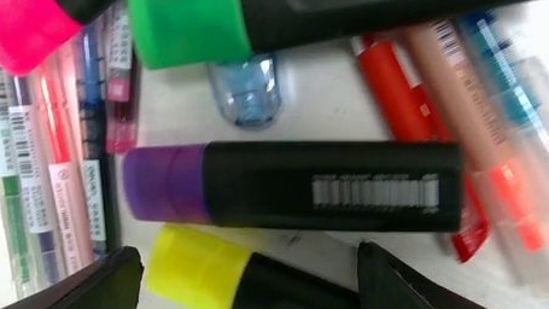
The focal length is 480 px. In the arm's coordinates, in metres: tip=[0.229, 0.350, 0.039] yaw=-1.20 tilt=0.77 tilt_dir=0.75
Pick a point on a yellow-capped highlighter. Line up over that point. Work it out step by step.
Yellow-capped highlighter: at (197, 278)
Where the gripper would land: (256, 248)
Gap right in the picture ≈ -0.017 m
Gap up in the picture ≈ -0.008 m
Picture right, in the arm's axes = (cos(yaw), sin(yaw)) = (cos(-1.20), sin(-1.20)) = (0.362, -0.932)
Picture up, in the arm's axes = (-sin(yaw), cos(yaw)) = (0.932, 0.362)
Move = gap right × picture right + gap up × picture up = -0.017 × (0.362, -0.932) + (-0.008) × (0.932, 0.362) = (-0.014, 0.013) m
Goal = tip + move = (0.229, 0.350) + (-0.014, 0.013) = (0.215, 0.363) m
Distance to move = √((-0.014)² + 0.013²) = 0.019 m
Lined up to begin with (within 0.02 m)? 0.019 < 0.02, so yes
